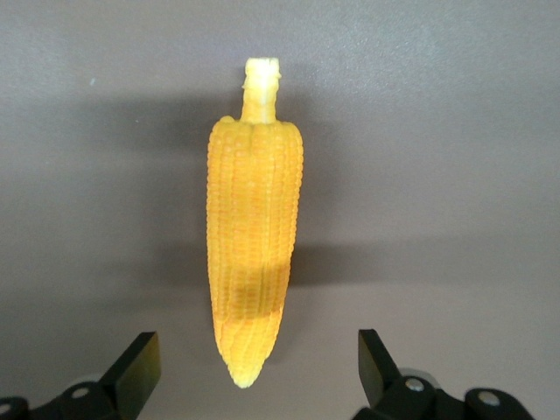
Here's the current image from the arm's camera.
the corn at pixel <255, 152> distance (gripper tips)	3.5 in
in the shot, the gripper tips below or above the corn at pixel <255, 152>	below
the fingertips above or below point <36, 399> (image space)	above
